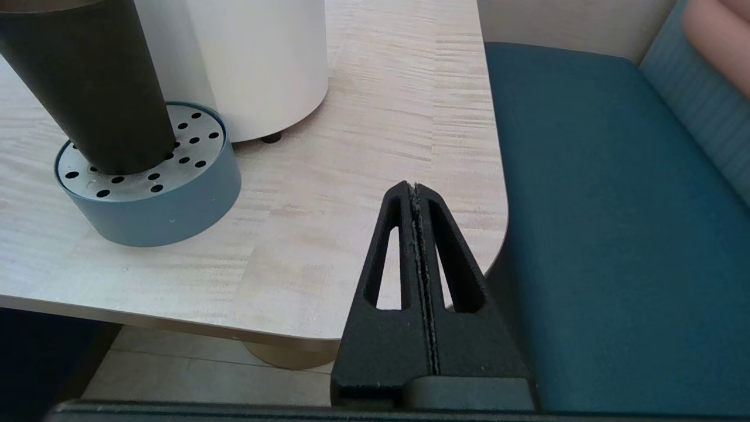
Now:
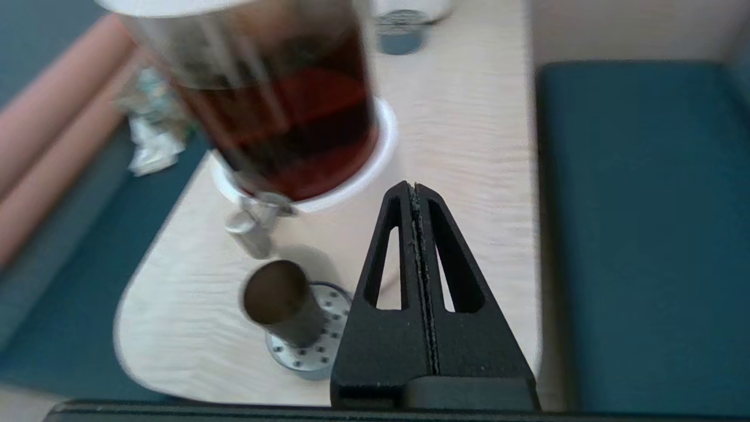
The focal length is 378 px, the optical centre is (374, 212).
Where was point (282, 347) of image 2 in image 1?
[80, 171]
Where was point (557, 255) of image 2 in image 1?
hidden
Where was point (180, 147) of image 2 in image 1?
hidden
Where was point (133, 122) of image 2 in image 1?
out of view
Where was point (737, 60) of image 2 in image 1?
[650, 59]
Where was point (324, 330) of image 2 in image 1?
[168, 157]
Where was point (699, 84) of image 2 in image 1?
[621, 74]
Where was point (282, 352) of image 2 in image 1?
[76, 177]
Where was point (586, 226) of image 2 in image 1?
[527, 180]
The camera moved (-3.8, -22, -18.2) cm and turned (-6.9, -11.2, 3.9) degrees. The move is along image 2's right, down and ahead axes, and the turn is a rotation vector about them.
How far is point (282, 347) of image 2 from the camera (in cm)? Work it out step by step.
Same point in image 1: (80, 171)
Lens distortion: small
Corrected for the turn = (80, 171) rotated by (6.9, 11.2, -3.9) degrees = (177, 148)
Disparity in y = 148 - 347 = -199 px
Pixels from centre = 148 - 212 = -64 px
Depth = (focal length * move down - pixels from centre * move ahead) / disparity = (378 * (-22) - (-64) * (-18.2)) / (-199) = (-8316 - 1164.8) / (-199) = -9480.8 / (-199) = 47.6 cm
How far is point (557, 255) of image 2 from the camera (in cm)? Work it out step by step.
Same point in image 1: hidden, so can't triangulate
Estimated depth ~ 90.8 cm
